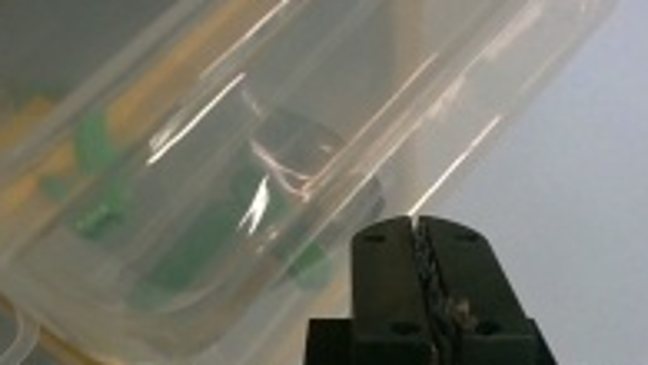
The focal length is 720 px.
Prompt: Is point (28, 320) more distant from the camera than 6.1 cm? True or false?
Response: True.

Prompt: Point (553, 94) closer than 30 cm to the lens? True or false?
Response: False.

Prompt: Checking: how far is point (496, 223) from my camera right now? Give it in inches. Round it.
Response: 14

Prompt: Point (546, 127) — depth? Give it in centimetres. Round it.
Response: 39

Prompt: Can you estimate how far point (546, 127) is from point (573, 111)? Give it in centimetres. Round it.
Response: 2

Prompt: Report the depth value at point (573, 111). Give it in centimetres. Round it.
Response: 39

